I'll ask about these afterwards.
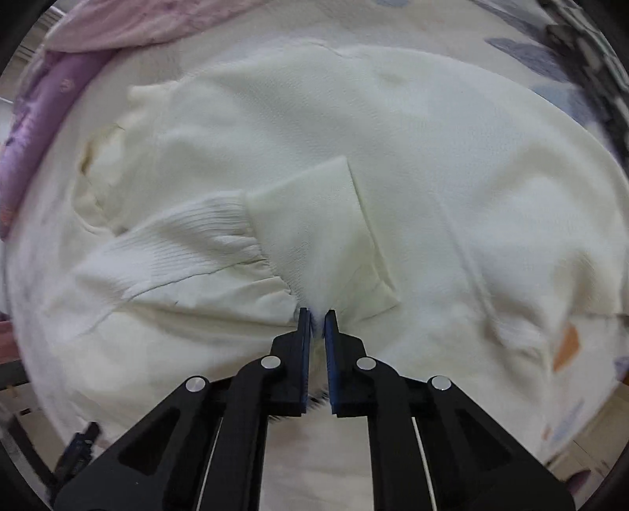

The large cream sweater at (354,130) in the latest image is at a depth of 154 mm.
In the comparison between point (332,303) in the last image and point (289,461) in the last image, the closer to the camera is point (332,303) in the last image.
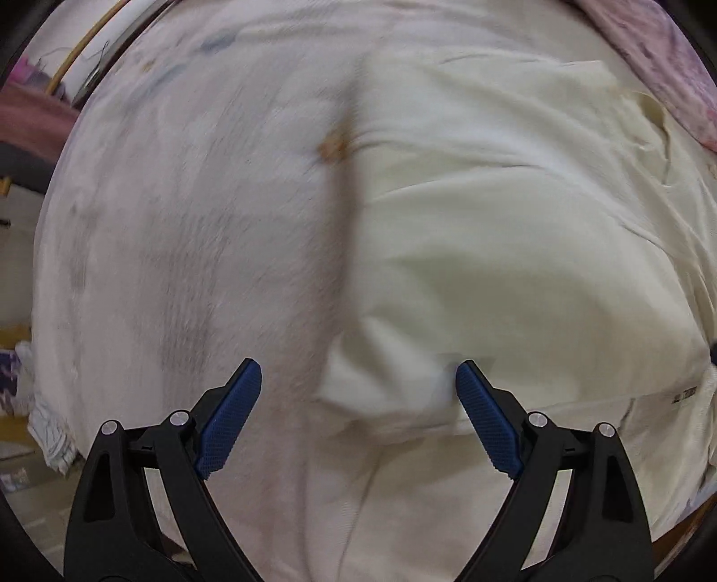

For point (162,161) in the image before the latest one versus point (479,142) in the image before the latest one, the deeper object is point (162,161) in the image before the latest one.
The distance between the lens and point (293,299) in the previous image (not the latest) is 125 mm.
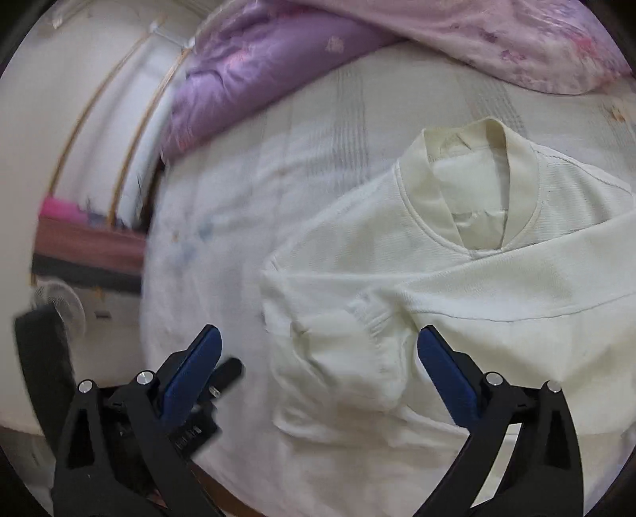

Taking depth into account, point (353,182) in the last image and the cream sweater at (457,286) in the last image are 194 mm apart.
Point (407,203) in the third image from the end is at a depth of 148 mm.
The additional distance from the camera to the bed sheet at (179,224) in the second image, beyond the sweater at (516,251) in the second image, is 70 mm.
